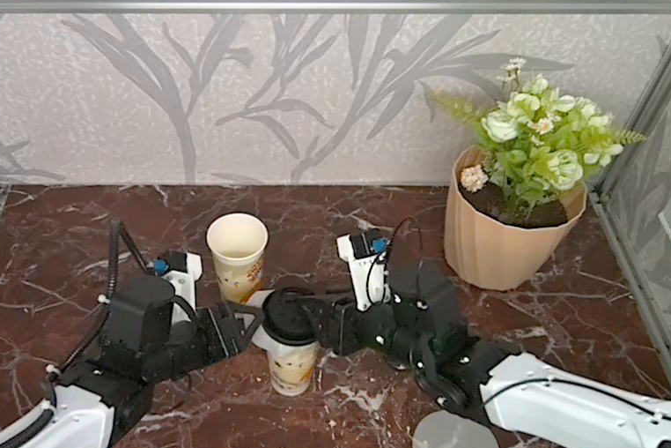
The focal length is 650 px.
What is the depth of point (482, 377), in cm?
62.6
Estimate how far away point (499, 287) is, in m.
1.076
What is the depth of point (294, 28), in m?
1.028
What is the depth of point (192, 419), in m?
0.938
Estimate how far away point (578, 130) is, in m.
0.880
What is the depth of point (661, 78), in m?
1.061
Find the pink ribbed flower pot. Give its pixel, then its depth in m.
(490, 242), 0.972 m
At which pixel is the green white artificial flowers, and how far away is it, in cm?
(541, 142), 85.7 cm
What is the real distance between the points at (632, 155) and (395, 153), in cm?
41.9
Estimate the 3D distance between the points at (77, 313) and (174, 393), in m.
0.222
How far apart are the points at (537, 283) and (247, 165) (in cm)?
55.8
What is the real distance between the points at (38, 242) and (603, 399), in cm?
93.4
